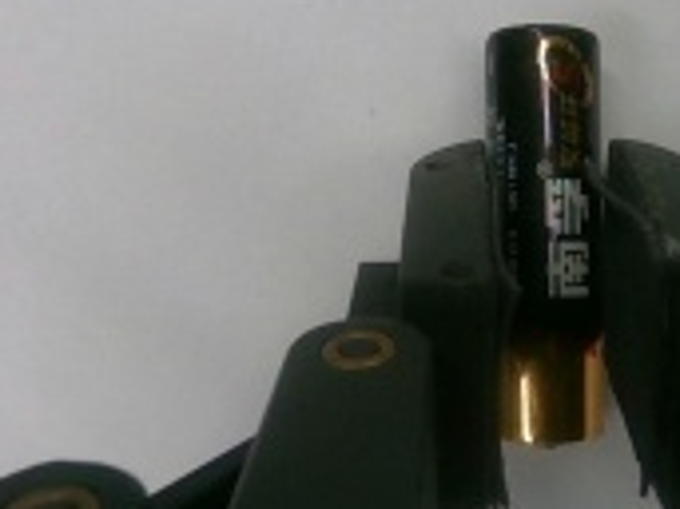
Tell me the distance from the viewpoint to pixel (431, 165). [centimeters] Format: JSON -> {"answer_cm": 9.5}
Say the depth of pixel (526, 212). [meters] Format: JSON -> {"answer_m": 0.090}
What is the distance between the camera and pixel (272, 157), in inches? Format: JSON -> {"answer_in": 4.8}
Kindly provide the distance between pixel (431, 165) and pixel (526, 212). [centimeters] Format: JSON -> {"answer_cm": 1.2}
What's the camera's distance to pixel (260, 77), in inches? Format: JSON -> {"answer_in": 4.8}
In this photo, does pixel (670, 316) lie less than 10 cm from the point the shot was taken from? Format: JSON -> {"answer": true}
